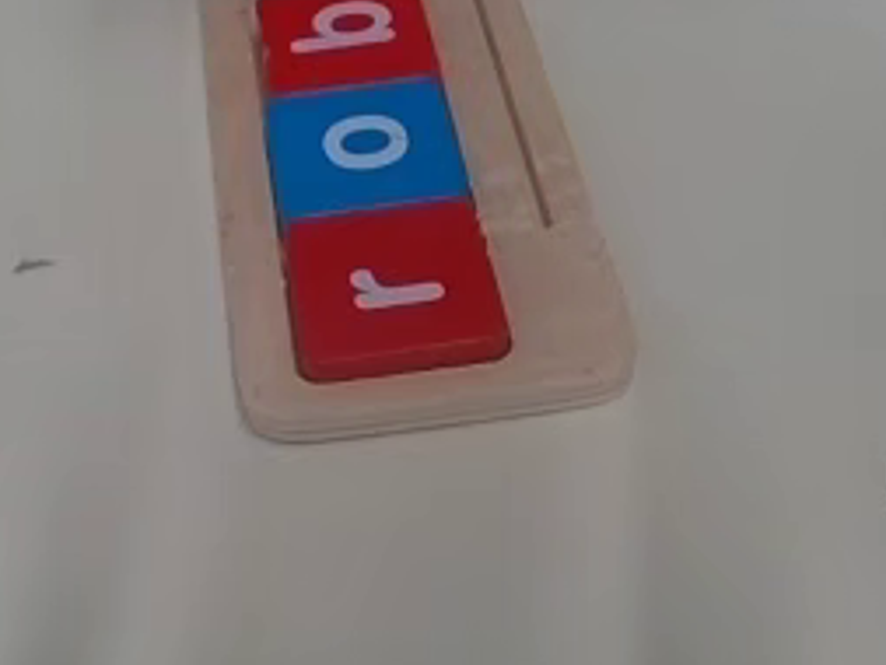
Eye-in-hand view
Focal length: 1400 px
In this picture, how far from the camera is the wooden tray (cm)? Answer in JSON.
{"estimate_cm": 20.7}
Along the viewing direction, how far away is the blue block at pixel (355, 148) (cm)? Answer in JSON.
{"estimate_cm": 23.0}
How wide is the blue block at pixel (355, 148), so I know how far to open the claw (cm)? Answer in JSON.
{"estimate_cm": 3.0}
